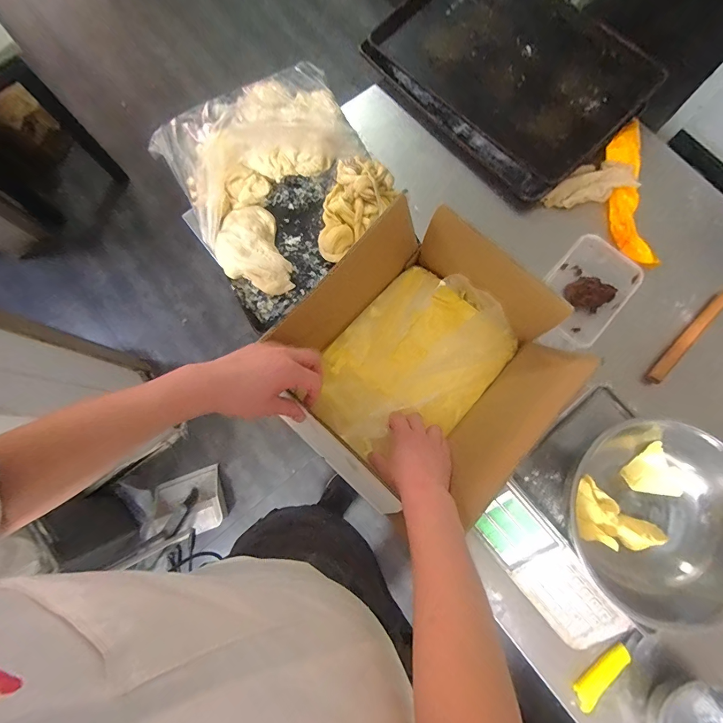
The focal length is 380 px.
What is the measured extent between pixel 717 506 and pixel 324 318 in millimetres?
684

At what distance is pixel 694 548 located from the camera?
1.961 ft

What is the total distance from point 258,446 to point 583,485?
4.249ft

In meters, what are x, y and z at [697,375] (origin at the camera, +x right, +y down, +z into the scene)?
(0.686, 0.028, 0.774)

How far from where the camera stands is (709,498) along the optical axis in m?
0.604

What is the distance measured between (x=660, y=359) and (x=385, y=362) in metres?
0.593

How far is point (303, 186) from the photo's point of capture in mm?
905

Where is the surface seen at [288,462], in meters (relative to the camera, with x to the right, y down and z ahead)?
(-0.310, 0.429, 1.612)

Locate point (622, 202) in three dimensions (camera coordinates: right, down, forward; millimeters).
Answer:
(579, -353, 842)

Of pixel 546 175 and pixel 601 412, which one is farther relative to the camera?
pixel 546 175

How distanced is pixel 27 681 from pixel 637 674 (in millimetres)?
958

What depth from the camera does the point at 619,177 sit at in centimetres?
83.5

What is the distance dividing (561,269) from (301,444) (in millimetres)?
1192

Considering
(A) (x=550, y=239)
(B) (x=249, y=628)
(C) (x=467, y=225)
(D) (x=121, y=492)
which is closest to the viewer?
(B) (x=249, y=628)

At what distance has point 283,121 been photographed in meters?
0.869

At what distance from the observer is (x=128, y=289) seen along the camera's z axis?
1.717 metres

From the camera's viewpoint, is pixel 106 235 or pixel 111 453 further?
pixel 106 235

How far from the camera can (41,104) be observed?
1.671m

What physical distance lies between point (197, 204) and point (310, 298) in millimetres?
497

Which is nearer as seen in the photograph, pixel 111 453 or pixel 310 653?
pixel 310 653

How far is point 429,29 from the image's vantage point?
96.0 cm

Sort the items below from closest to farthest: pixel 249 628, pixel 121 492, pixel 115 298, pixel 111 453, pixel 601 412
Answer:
pixel 249 628, pixel 111 453, pixel 601 412, pixel 121 492, pixel 115 298

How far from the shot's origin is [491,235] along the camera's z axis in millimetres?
880
